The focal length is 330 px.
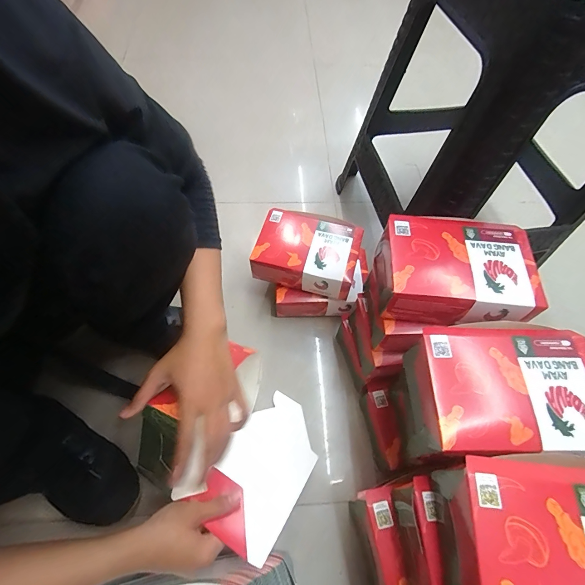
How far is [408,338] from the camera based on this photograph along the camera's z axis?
0.41 m

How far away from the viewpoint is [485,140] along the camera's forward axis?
401 mm

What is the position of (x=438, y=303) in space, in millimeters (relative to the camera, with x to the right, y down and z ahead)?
(165, 13, 368)

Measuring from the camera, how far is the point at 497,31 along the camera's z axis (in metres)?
0.35

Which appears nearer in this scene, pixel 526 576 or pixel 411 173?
pixel 526 576

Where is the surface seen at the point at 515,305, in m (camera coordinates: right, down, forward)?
(0.248, 0.014, 0.362)

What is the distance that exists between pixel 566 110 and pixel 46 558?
35.01 inches

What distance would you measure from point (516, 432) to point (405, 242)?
0.741ft

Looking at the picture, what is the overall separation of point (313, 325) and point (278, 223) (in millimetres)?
200

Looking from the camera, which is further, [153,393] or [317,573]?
[317,573]

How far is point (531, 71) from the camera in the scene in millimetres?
331

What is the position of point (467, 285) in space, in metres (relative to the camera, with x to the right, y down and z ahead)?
(0.198, -0.008, 0.369)

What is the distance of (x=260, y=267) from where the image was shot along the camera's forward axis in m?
0.55

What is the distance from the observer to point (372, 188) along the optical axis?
626 millimetres

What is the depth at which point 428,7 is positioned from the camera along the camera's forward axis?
0.46 metres

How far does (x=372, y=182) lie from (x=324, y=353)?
13.29 inches

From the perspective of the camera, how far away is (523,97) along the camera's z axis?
0.34 metres

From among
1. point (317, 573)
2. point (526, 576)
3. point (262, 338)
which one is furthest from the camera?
point (262, 338)

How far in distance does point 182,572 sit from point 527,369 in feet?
1.33

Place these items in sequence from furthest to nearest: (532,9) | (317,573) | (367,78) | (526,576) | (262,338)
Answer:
(367,78) → (262,338) → (317,573) → (532,9) → (526,576)

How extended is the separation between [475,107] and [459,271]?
7.82 inches

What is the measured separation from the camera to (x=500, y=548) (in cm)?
25.5

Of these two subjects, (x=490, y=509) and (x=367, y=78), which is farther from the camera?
(x=367, y=78)
